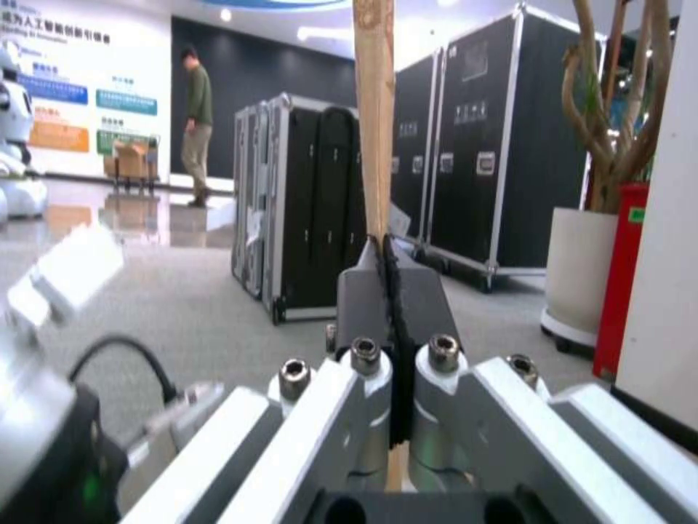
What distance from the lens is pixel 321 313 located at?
60.41 inches

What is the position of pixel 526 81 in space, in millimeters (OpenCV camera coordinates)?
(1081, -822, 2136)

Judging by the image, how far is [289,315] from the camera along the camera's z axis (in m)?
1.493

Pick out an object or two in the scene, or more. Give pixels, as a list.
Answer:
- stick (374,124)

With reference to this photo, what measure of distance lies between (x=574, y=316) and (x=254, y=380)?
135.6 cm

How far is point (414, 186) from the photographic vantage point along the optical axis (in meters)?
2.990

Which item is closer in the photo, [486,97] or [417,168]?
[486,97]

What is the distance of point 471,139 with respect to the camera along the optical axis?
238.9 centimetres

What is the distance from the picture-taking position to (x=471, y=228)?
2.396m

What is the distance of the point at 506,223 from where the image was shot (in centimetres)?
227.3

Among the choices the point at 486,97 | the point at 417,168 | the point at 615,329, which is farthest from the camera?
the point at 417,168

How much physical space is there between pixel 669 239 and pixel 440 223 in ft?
5.548

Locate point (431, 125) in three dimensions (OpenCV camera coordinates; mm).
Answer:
(652, -806, 2784)

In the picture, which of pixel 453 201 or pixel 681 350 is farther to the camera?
pixel 453 201

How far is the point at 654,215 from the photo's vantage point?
1.054 metres

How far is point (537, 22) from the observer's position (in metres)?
2.092

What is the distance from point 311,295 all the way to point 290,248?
18.2 cm

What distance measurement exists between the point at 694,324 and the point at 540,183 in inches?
58.34
